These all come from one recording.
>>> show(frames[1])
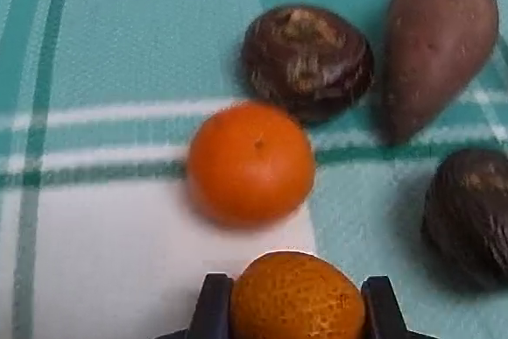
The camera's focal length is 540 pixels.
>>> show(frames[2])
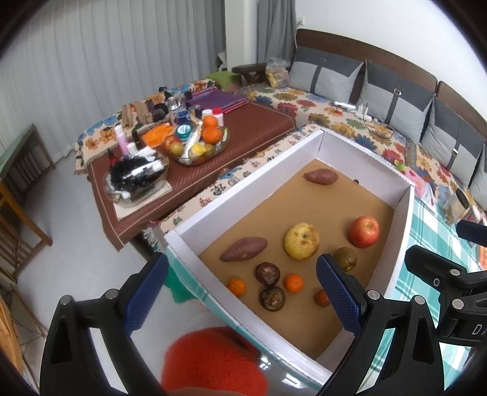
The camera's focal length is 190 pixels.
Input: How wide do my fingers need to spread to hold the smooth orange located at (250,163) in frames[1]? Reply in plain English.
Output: Maybe 3.3 cm.
